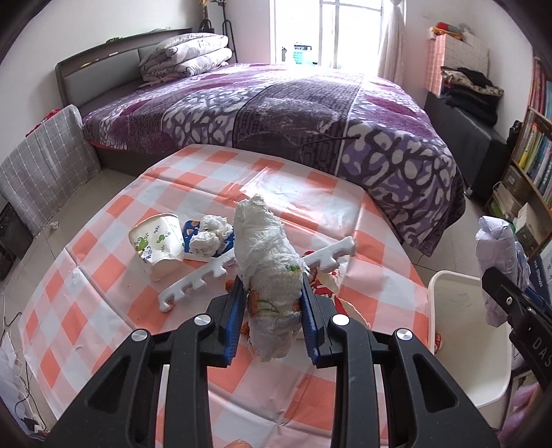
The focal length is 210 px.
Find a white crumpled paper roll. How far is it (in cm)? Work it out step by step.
Pixel: (267, 262)
Edges: (243, 281), (302, 271)
Size in pixels = sqrt((302 - 243)**2 + (281 - 271)**2) = 60 px
True size ~ 2.9 cm
Depth = focal length * true size / size in pixels = 210 * 2.9 / 60 = 10.2 cm
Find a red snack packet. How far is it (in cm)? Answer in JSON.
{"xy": [323, 288], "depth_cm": 19.0}
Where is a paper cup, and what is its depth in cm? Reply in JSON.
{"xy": [157, 243], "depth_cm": 24.9}
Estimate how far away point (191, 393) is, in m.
0.04
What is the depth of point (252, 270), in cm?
9.9
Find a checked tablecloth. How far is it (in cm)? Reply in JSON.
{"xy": [104, 283], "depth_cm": 24.5}
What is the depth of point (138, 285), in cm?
24.8
